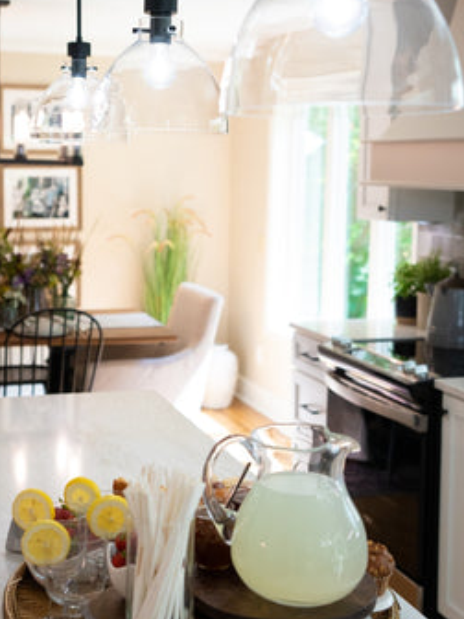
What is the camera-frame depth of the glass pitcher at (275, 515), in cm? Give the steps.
Opposite edges: (292, 421), (291, 608)
Physical size across the view ≈ 25.9 cm
Apparent size = √((292 - 291)² + (608 - 421)²) = 187 px
Focal length ≈ 970 px
Depth = focal length · physical size / apparent size = 970 · 25.9 / 187 = 134.3 cm
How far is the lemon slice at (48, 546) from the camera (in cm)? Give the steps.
Opposite edges: (20, 544), (70, 544)
Physical size across the view ≈ 7.8 cm
Apparent size = 70 - 20 = 50 px
Depth = focal length · physical size / apparent size = 970 · 7.8 / 50 = 151.3 cm
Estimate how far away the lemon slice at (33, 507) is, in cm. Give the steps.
Opposite edges: (27, 488), (27, 530)
Physical size across the view ≈ 7.4 cm
Apparent size = 530 - 488 = 42 px
Depth = focal length · physical size / apparent size = 970 · 7.4 / 42 = 170.9 cm
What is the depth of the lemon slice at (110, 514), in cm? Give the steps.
Opposite edges: (108, 494), (108, 541)
Physical size across the view ≈ 7.8 cm
Apparent size = 541 - 494 = 47 px
Depth = focal length · physical size / apparent size = 970 · 7.8 / 47 = 161.0 cm
